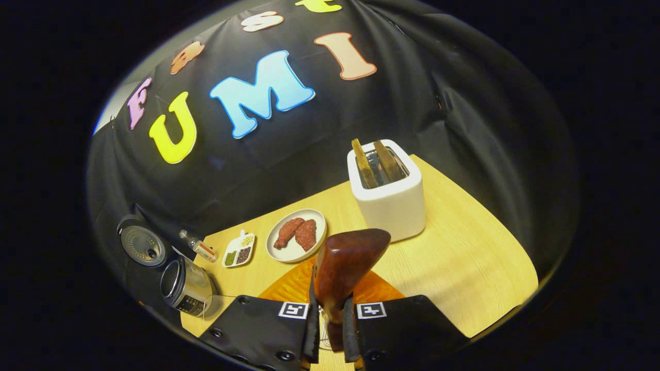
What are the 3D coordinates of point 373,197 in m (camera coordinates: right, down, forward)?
(0.068, 0.015, 0.252)

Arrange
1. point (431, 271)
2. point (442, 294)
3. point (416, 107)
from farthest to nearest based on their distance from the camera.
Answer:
point (416, 107) → point (431, 271) → point (442, 294)

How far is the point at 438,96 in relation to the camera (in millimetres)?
538

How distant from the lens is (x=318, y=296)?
0.078 metres

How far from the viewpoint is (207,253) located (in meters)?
0.491

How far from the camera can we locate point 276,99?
1.773 feet

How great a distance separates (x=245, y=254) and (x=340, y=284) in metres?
0.543

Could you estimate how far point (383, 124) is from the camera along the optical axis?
0.677 m

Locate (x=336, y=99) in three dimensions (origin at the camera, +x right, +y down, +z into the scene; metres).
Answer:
(0.026, -0.418, 0.586)

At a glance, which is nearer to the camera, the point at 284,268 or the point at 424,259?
the point at 424,259

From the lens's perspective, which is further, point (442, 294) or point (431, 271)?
point (431, 271)

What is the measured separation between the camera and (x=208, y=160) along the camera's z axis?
605mm

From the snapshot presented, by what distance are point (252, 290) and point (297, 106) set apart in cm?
74.5

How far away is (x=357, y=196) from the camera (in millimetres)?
267

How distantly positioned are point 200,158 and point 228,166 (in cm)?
16.7

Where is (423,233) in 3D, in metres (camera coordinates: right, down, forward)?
(0.205, 0.109, 0.309)

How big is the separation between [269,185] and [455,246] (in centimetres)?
73.3

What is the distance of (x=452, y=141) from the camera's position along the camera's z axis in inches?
23.33

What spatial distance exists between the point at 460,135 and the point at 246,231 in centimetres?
108.2

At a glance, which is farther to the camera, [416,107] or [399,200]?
[416,107]

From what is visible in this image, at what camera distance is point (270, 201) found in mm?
771

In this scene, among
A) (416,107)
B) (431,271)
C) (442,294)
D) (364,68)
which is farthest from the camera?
(416,107)

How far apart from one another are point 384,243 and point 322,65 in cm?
74.3
